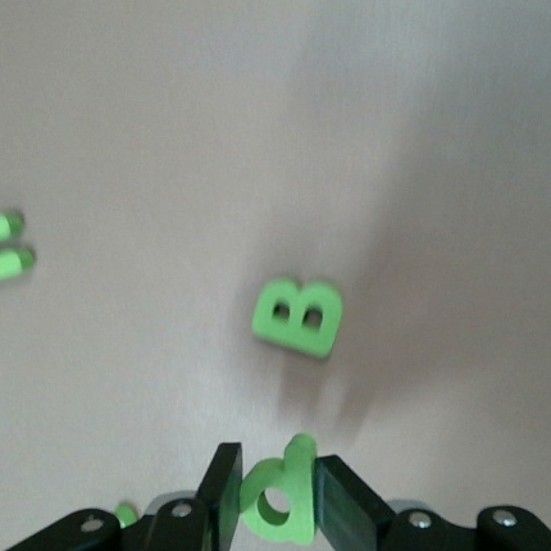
Query: Looking at the small green foam letter near (282, 312), how wide is it in mm?
Result: 31mm
Query: Depth reading at the small green foam letter near (282, 312) in mm?
Result: 189mm
